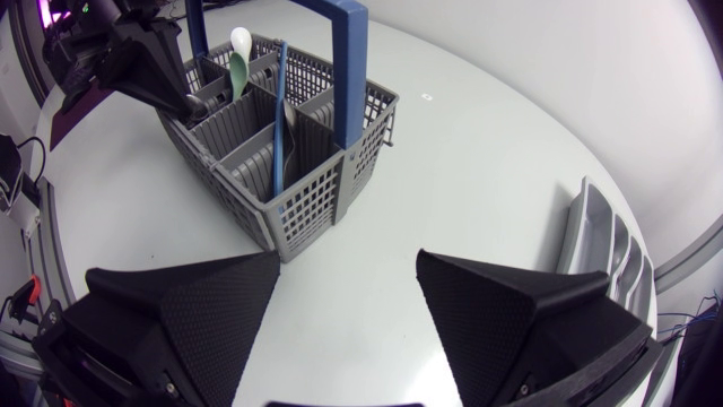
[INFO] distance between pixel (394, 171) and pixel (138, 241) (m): 0.329
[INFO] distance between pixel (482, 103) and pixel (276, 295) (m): 0.480
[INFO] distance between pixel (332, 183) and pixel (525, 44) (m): 0.598
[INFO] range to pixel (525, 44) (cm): 43.2
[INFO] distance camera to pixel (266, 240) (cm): 16.8
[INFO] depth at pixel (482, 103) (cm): 44.0
